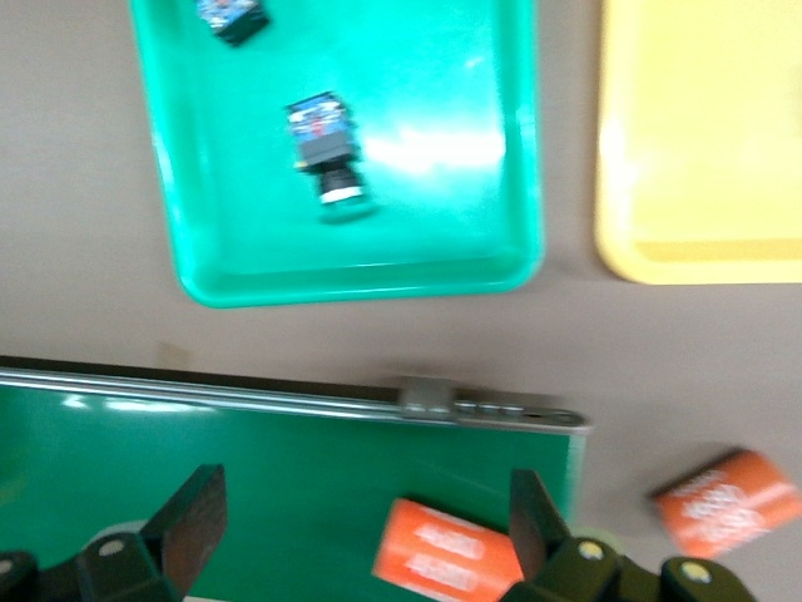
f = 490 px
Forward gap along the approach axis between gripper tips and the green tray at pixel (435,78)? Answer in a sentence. Ignoring sideways offset, the green tray at pixel (435,78) is ahead of the fingertips along the approach axis by 0.179m.
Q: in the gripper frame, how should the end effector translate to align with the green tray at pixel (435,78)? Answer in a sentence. To line the gripper up with the green tray at pixel (435,78), it should move 0.033m to the right and 0.189m up.
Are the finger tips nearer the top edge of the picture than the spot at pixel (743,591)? Yes.
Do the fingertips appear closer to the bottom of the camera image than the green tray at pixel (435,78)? Yes.
